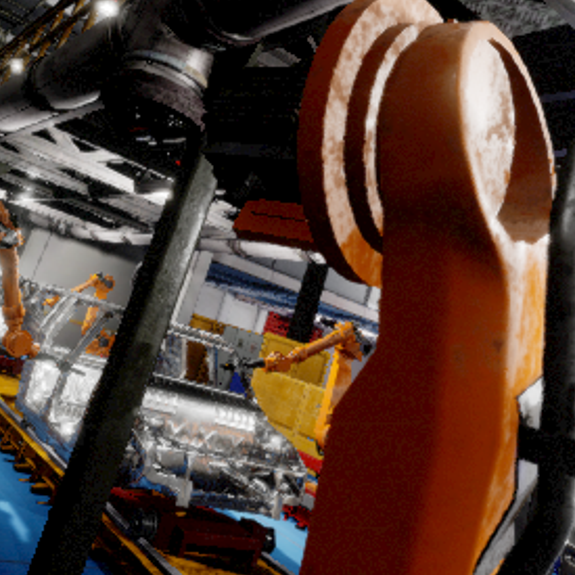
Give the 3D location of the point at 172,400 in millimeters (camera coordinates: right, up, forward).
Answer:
(-1054, -959, 6654)

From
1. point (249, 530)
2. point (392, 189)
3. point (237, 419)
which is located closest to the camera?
point (392, 189)

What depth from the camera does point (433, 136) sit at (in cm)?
70

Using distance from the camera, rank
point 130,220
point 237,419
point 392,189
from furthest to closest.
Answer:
point 130,220
point 237,419
point 392,189

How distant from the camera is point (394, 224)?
78cm

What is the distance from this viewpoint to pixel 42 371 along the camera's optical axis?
8.45 meters

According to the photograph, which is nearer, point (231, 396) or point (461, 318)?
point (461, 318)

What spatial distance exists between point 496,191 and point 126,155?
7161mm

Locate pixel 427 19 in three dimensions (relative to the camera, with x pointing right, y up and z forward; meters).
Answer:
(0.20, 0.38, 0.89)

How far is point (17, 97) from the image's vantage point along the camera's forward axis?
5.94m

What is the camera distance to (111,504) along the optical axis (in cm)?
643

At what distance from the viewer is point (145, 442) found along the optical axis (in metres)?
5.65

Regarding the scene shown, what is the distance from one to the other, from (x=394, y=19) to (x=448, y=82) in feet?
0.60

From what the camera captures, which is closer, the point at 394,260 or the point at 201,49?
the point at 394,260

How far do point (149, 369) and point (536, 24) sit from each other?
3.06 metres

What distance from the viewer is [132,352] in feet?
11.8

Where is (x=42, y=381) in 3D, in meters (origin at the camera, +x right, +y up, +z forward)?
(-2.85, -0.99, 8.41)

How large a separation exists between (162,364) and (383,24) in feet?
29.3

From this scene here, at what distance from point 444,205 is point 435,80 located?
0.14 meters

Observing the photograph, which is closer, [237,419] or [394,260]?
[394,260]

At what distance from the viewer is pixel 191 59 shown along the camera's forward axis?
136 inches

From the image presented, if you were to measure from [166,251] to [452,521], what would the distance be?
2940 mm

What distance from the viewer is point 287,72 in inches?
38.0
